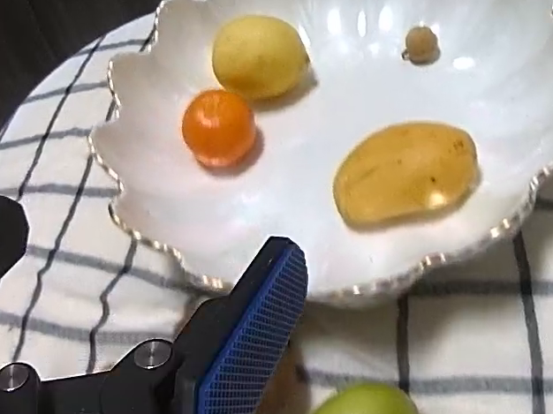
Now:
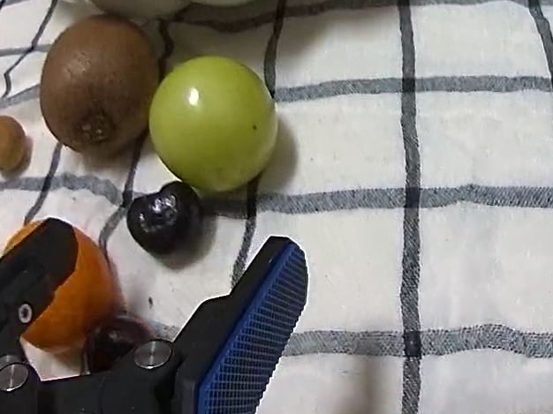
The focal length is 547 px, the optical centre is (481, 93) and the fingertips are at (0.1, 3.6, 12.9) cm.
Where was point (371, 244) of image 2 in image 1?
out of view
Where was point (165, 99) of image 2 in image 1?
out of view
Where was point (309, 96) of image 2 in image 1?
[444, 390]
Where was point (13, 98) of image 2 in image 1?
[118, 334]
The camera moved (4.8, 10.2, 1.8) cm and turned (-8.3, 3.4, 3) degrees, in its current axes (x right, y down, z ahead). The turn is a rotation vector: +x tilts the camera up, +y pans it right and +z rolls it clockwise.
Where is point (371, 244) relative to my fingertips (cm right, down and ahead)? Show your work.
Same point in image 1: out of view, so can't triangulate
Depth ≈ 17.9 cm
Right of the camera ≈ -3.8 cm
Down from the camera ≈ 5.1 cm
Offset = (right, down, depth) - fingertips = (-3.8, 5.1, 17.9) - (0.1, 3.6, 12.9) = (-3.9, 1.5, 5.0) cm
Between the fingers? no
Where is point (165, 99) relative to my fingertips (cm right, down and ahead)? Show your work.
Same point in image 1: out of view, so can't triangulate
Depth ≈ 16.7 cm
Right of the camera ≈ -11.0 cm
Down from the camera ≈ 0.2 cm
Offset = (right, down, depth) - fingertips = (-11.0, 0.2, 16.7) - (0.1, 3.6, 12.9) = (-11.1, -3.4, 3.8) cm
Between the fingers? no
